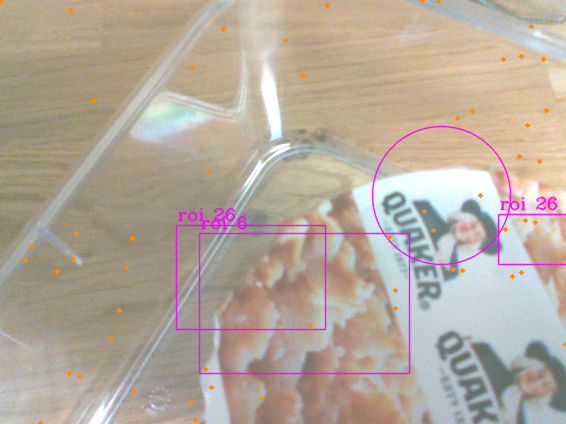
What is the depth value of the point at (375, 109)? 38.5 centimeters
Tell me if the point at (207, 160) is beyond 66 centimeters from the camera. no
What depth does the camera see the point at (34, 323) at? 33.4 centimeters
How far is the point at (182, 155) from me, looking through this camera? 37.2 centimeters
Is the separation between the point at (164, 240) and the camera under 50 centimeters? yes
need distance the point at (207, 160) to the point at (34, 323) 15.1 centimeters
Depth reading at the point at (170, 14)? 40.3 centimeters
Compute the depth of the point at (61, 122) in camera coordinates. 37.2 centimeters
